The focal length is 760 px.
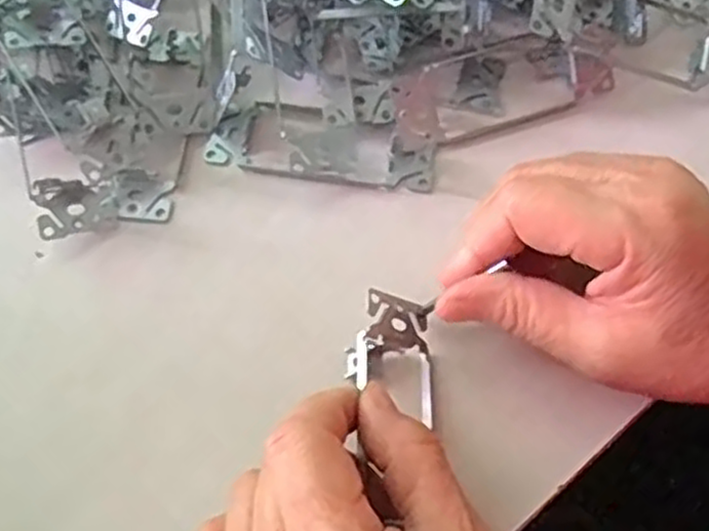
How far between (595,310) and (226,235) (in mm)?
159

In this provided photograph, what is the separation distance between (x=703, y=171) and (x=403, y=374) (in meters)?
0.171

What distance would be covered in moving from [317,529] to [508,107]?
22.5cm

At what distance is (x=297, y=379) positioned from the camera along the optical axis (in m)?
0.312

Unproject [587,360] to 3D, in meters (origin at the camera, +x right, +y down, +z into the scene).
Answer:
(0.084, 0.034, 0.274)

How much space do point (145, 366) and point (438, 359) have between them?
0.122 metres

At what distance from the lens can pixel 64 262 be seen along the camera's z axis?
1.083 feet

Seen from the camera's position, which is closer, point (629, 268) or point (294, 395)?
point (629, 268)

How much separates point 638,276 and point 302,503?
0.133 m

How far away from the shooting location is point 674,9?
365 mm

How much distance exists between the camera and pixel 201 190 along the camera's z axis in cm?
34.4

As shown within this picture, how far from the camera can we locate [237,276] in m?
0.326

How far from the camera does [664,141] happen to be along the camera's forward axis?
0.353m

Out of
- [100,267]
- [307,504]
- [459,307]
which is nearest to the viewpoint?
[307,504]

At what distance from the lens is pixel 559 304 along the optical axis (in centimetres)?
27.9

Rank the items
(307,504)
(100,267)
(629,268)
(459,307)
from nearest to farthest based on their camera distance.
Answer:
(307,504)
(629,268)
(459,307)
(100,267)

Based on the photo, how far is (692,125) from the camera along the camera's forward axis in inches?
13.94

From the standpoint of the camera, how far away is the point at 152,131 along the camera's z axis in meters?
0.344

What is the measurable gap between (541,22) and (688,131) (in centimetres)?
8.6

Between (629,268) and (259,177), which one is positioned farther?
(259,177)

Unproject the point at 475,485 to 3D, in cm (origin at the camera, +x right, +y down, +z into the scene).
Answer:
(4.7, 8.5, 29.4)

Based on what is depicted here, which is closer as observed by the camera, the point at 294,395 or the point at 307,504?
the point at 307,504

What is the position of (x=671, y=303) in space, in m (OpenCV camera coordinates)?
(0.106, 0.013, 0.256)
